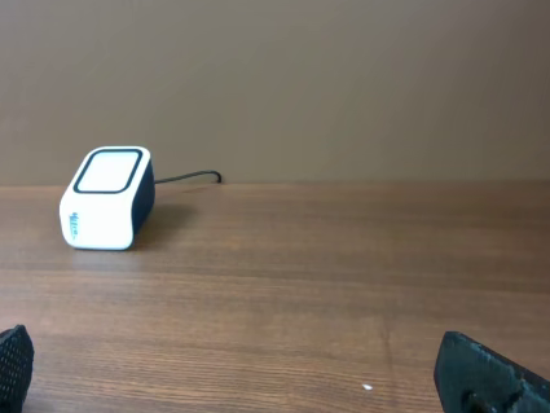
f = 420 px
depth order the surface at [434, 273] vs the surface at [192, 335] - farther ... surface at [434, 273]
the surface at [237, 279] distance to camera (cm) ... 42.5
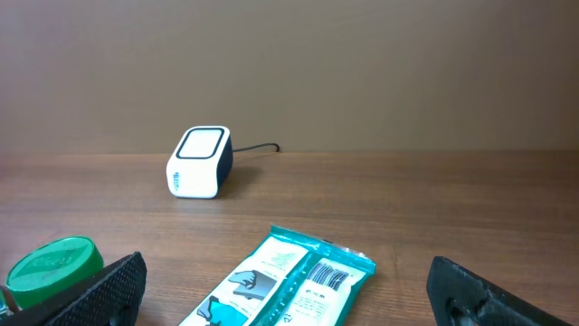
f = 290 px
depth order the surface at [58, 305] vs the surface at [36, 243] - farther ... surface at [36, 243]
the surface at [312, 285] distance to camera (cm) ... 28.8
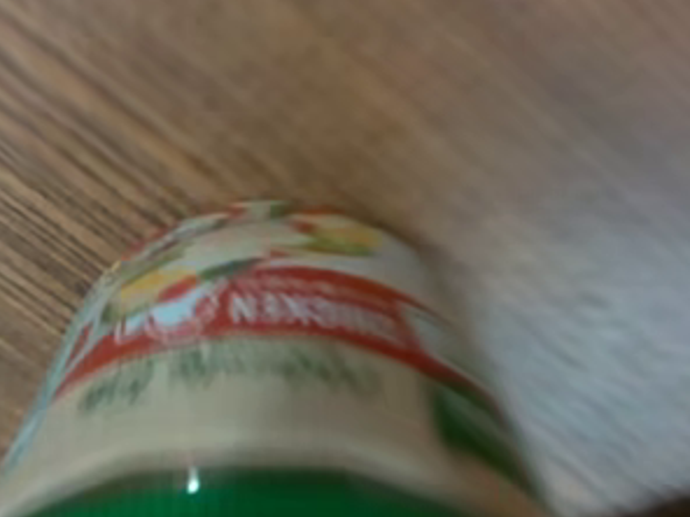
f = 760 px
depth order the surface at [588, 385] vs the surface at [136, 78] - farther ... surface at [588, 385]
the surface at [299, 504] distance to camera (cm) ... 6.2
